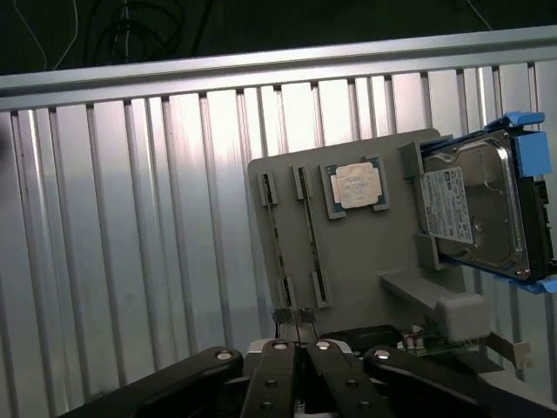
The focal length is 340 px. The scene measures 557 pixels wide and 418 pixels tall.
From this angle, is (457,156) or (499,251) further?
(457,156)

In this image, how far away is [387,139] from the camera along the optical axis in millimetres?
361

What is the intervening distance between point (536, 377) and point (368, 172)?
303 millimetres

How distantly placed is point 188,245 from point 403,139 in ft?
0.83

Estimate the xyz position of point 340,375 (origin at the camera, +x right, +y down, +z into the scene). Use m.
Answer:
(0.016, 0.042, 0.089)

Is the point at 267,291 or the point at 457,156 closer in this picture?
the point at 457,156

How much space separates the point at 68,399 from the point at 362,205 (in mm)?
376

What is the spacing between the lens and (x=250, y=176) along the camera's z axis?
36.1 centimetres

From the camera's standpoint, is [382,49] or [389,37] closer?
[382,49]

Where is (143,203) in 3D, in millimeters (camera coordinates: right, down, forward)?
(-143, -10, 364)

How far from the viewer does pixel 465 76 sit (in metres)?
0.37

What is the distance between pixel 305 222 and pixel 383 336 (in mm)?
131

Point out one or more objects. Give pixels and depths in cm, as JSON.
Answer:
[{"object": "CPU", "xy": [357, 186], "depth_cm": 34.7}, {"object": "ram", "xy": [311, 240], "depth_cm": 35.5}, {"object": "hard drive", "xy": [474, 209], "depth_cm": 25.7}, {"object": "holder", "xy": [366, 253], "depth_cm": 36.1}]

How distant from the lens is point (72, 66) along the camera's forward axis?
1.19m

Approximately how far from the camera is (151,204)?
0.36 metres

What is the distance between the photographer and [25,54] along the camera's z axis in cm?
120.2

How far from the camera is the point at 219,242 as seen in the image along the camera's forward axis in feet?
1.20

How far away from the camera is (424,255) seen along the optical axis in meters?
0.35
